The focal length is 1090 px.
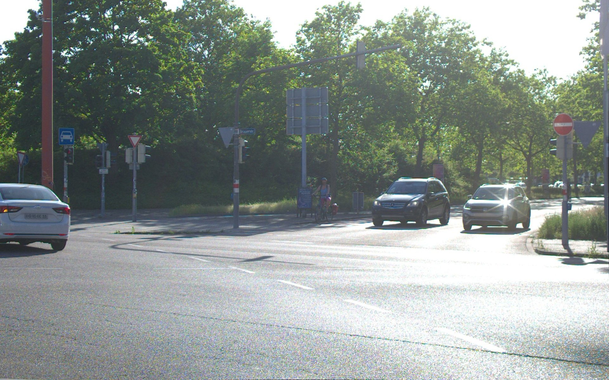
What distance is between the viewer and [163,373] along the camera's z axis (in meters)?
8.13

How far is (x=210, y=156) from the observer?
63502 mm

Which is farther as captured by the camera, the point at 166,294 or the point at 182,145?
the point at 182,145

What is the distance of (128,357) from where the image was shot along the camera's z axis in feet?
28.5

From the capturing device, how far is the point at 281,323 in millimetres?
10661

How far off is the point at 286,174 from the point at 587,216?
3972cm

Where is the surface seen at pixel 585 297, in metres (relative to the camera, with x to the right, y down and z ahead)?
(3.58, 1.40, 13.76)

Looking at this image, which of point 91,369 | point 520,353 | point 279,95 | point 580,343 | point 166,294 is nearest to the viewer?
point 91,369

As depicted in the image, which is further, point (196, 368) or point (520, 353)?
point (520, 353)

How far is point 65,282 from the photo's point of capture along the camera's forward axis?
14.8 meters

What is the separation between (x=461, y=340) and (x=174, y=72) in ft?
152

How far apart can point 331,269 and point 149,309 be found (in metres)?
6.67

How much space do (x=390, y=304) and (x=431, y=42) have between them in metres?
63.1

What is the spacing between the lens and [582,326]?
1087cm

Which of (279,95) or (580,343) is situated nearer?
(580,343)

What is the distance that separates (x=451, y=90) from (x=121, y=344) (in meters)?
66.7

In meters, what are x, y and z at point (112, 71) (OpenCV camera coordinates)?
(-10.24, -6.14, 58.69)

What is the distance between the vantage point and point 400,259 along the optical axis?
21148 mm

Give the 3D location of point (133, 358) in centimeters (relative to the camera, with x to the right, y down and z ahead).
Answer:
(-134, 137, 866)

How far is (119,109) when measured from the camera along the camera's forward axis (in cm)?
5361

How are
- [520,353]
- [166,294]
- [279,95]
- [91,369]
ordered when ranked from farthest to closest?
[279,95], [166,294], [520,353], [91,369]

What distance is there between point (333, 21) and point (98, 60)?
13.1 meters

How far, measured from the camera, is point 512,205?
36.2m
